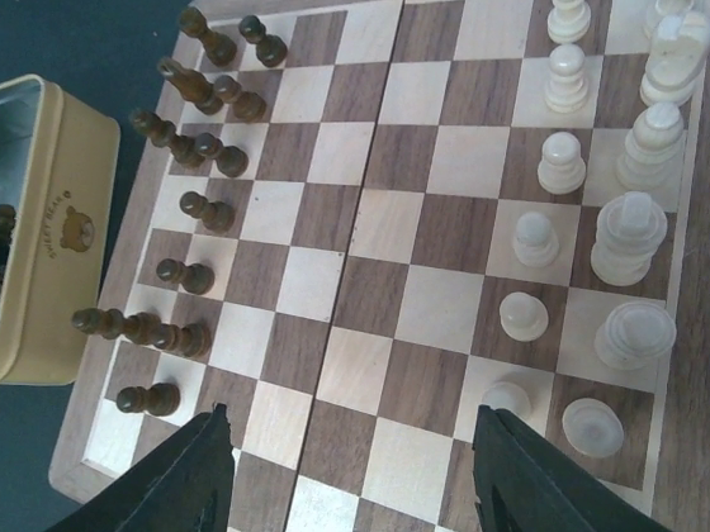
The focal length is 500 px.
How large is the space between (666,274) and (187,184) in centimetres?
21.9

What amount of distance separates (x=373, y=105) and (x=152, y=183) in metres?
0.132

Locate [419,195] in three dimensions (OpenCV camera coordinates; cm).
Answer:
(2.6, -2.9, 20.6)

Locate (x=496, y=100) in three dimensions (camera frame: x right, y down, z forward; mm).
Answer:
(58, -67, 203)

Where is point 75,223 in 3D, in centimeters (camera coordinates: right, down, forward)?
(-16.8, -2.5, 29.0)

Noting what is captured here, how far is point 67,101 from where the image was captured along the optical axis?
290 mm

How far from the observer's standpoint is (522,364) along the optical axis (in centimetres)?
17.7

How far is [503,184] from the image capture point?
194 mm

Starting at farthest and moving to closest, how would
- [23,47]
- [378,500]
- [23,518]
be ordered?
[23,47] → [23,518] → [378,500]

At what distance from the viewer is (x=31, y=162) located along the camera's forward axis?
0.873 ft

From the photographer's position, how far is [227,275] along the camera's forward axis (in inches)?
9.26

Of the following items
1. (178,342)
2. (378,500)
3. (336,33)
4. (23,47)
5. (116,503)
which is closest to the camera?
(116,503)

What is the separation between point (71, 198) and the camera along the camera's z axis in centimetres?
28.9

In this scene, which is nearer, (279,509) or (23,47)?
(279,509)

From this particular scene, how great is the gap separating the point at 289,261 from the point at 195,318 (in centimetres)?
5.6

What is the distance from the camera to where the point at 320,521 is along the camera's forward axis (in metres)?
0.191

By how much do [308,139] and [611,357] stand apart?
156 mm

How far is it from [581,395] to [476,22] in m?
0.158

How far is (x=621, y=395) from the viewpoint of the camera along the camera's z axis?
16.4cm

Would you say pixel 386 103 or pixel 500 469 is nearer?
pixel 500 469

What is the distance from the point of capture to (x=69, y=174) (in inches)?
11.33

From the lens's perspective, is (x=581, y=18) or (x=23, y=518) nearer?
(x=581, y=18)

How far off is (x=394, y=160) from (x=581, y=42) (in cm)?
8.5
